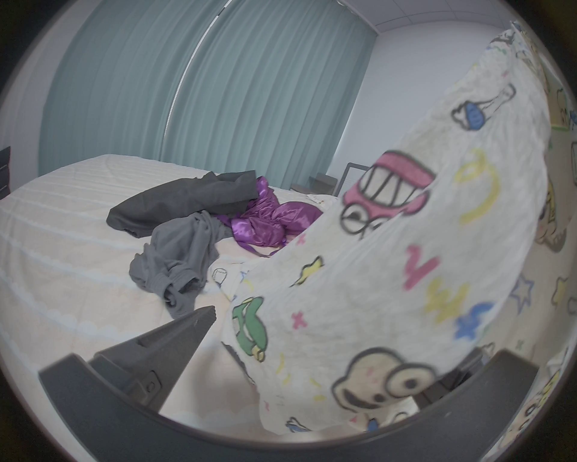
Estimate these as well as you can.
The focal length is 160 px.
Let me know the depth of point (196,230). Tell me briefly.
21.6 cm.
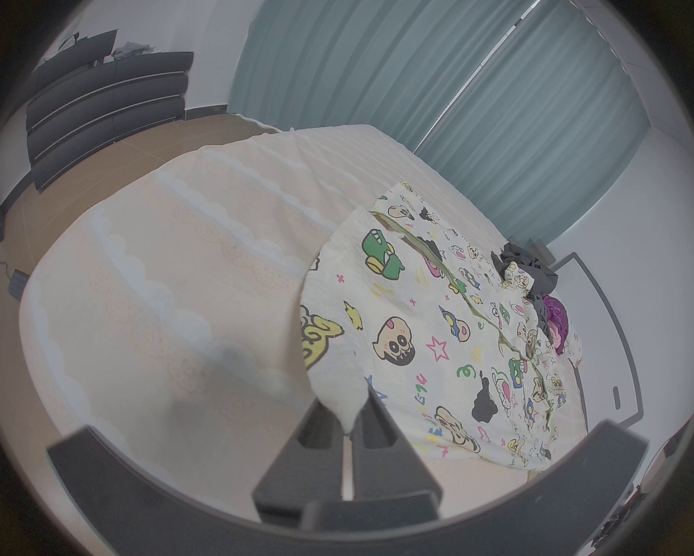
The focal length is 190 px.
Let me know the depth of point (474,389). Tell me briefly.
14.9 cm.
